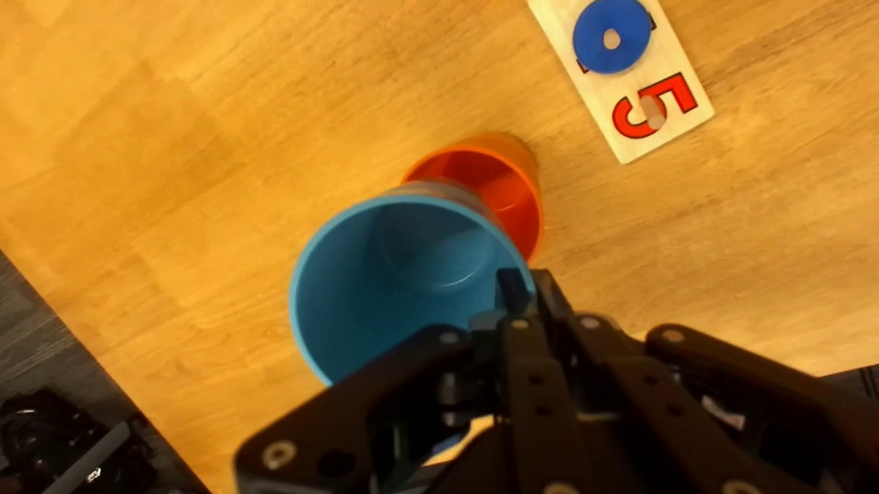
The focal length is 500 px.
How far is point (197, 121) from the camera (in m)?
0.363
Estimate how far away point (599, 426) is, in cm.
9.4
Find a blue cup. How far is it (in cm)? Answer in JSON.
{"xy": [401, 261], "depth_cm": 23.6}
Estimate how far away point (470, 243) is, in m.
0.233
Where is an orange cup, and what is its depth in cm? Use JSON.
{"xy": [489, 170], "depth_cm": 28.8}
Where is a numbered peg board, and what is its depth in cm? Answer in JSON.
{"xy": [660, 77], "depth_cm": 26.7}
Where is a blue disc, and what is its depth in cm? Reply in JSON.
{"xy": [618, 57], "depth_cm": 26.0}
